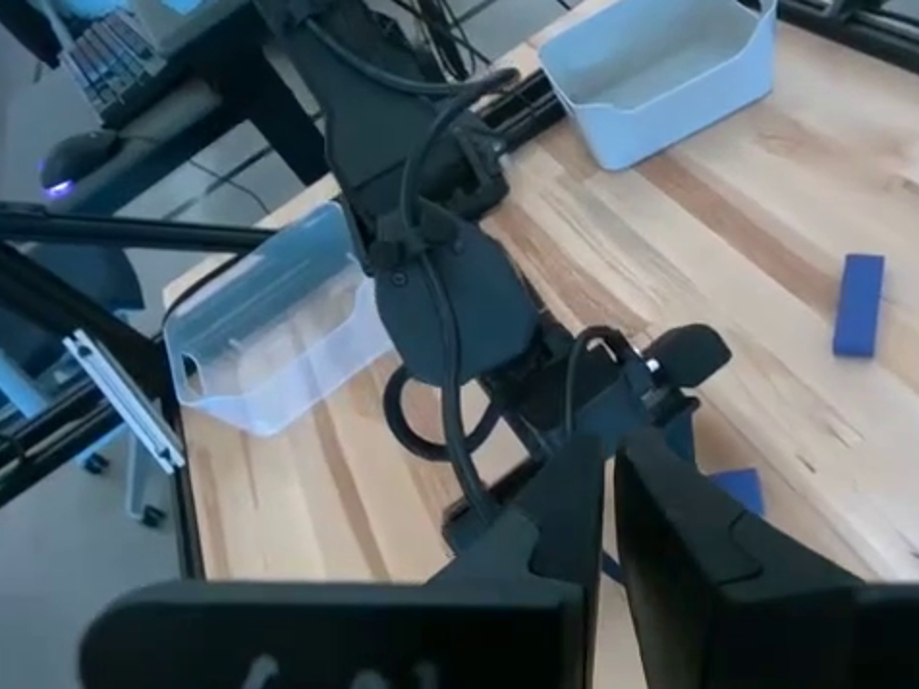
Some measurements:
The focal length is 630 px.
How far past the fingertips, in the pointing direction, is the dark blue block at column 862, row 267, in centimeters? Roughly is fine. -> 33 centimeters
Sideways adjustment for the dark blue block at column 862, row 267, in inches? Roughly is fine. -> right: 8 inches
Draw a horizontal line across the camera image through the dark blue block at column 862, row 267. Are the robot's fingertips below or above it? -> below
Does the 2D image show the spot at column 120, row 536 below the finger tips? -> yes
